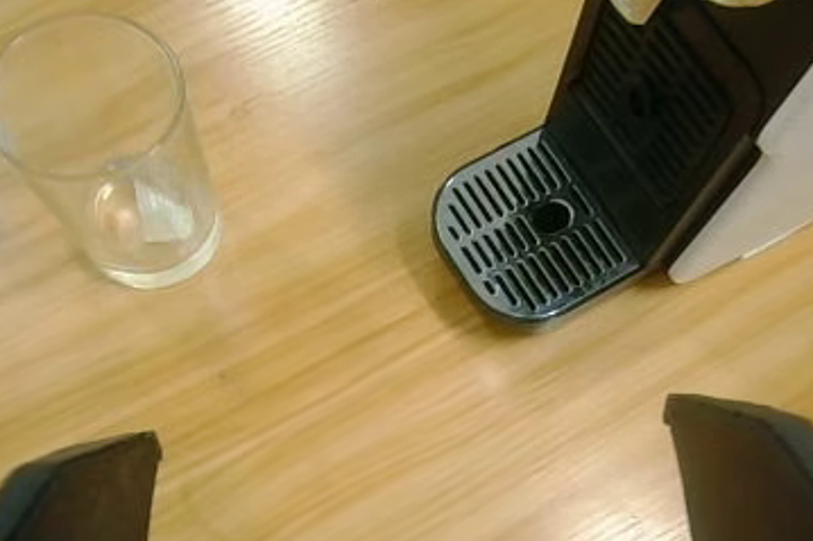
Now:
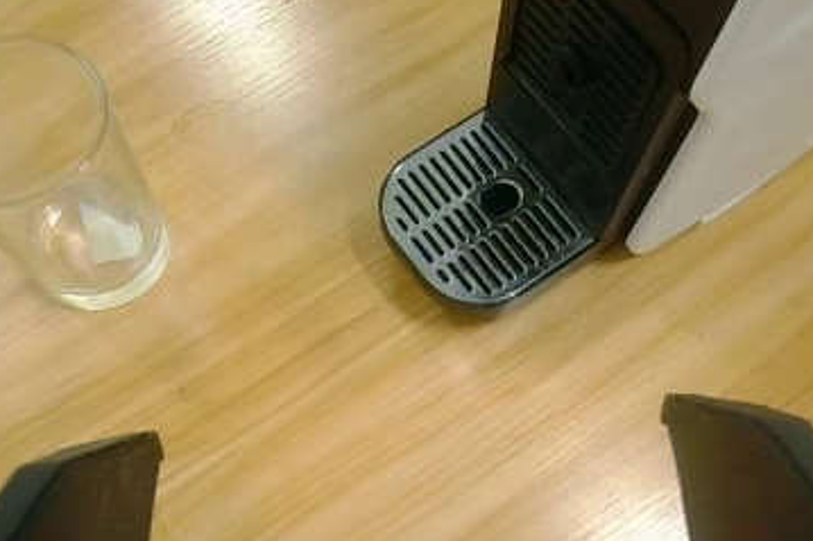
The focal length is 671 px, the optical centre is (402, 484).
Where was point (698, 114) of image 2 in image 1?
[761, 156]
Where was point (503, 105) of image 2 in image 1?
[563, 126]
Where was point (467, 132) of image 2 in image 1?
[523, 148]
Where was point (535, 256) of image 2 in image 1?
[581, 277]
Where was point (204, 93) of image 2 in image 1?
[265, 84]
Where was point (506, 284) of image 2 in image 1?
[550, 301]
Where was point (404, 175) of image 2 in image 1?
[459, 185]
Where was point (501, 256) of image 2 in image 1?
[548, 274]
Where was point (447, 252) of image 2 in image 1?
[495, 264]
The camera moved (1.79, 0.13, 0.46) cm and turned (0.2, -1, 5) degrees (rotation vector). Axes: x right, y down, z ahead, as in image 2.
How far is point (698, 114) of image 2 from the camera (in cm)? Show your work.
Match in image 1: (761, 156)
Lens distortion: small
With the camera's turn undone = (761, 156) rotated by (-0.2, 1, -5) degrees = (745, 125)
Parallax in x = 745 - 698 = 47 px
Pixels from centre = 745 - 402 = 343 px
Depth = (focal length * move right - pixels from centre * move ahead) / parallax = (671 * 1.79 - 343 * 0.46) / 47 = (1201.09 - 157.78) / 47 = 1043.31 / 47 = 22.2 cm
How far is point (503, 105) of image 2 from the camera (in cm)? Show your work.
Match in image 1: (563, 126)
Lens distortion: small
With the camera's turn undone = (563, 126) rotated by (-0.2, 1, -5) degrees = (543, 114)
Parallax in x = 543 - 503 = 40 px
Pixels from centre = 543 - 402 = 141 px
Depth = (focal length * move right - pixels from centre * move ahead) / parallax = (671 * 1.79 - 141 * 0.46) / 40 = (1201.09 - 64.86) / 40 = 1136.23 / 40 = 28.4 cm
